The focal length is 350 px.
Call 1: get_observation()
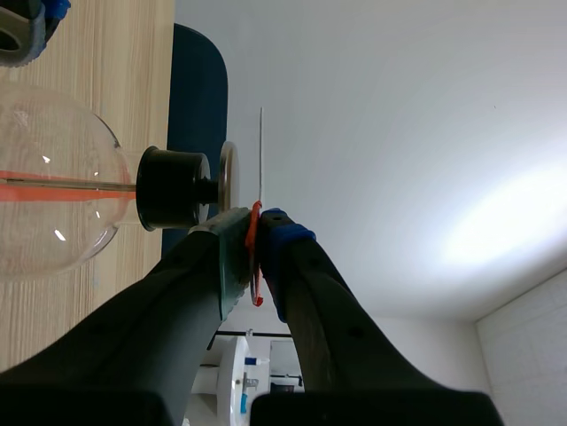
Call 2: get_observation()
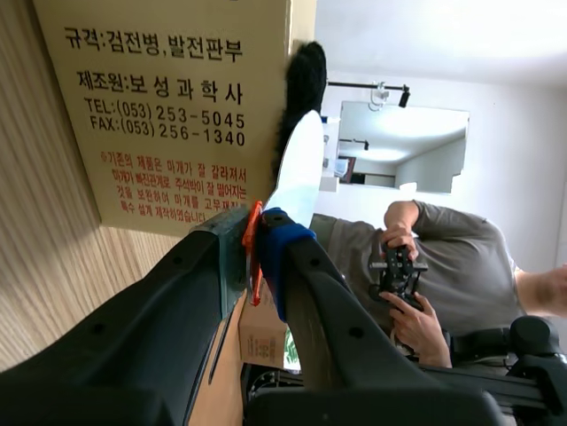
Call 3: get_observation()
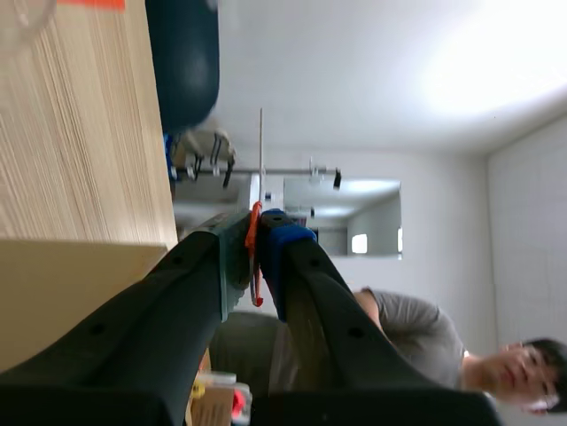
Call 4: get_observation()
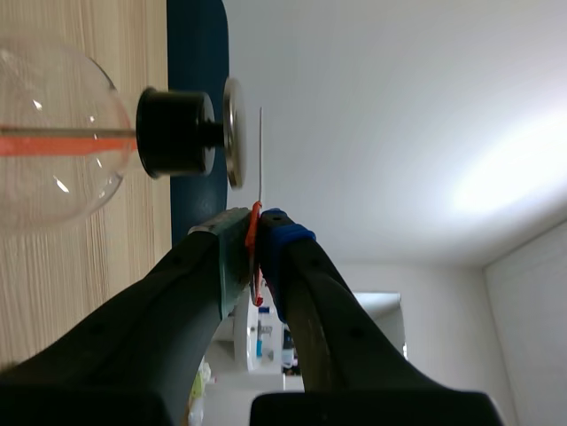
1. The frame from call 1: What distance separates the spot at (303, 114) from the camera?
1.136 m.
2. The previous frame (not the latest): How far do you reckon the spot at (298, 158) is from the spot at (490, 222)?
1.466 m.
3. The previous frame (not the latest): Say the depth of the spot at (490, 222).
2.476 m.
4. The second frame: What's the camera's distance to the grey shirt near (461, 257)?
0.921 m.
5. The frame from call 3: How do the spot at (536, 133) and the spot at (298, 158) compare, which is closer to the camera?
The spot at (536, 133).
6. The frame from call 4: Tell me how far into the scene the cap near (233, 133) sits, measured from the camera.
0.134 m.
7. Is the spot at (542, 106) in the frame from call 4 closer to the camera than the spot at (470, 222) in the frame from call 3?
Yes.
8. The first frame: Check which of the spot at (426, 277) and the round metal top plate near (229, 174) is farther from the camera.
The spot at (426, 277).
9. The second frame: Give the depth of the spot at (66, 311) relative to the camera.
0.172 m.
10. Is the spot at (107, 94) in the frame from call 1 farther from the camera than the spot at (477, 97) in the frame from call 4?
No.
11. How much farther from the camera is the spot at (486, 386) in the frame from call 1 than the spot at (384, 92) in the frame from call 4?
1.130 m.
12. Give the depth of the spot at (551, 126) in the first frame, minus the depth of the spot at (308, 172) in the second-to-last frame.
-0.825 m.
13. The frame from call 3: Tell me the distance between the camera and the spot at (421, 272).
2.460 m.
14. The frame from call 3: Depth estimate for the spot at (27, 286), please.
0.169 m.
